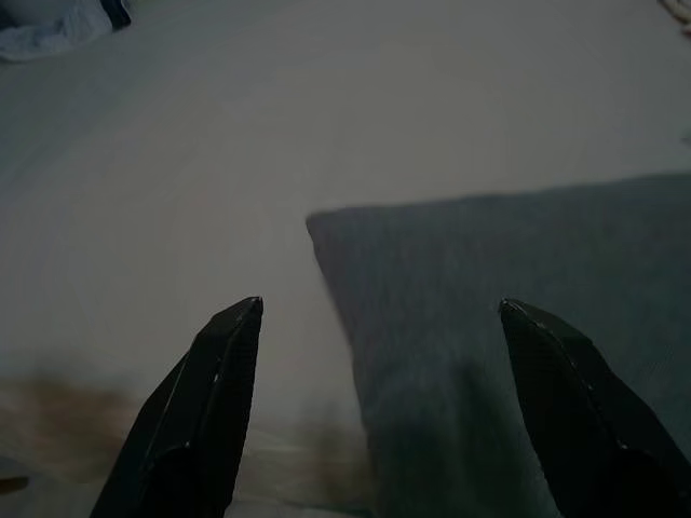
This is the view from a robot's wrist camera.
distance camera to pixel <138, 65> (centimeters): 84.3
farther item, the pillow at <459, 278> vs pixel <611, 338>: pillow at <459, 278>
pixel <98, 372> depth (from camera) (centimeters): 38.8
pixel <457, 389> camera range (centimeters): 21.1
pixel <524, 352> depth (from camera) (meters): 0.099
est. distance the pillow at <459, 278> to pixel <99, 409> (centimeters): 33.6
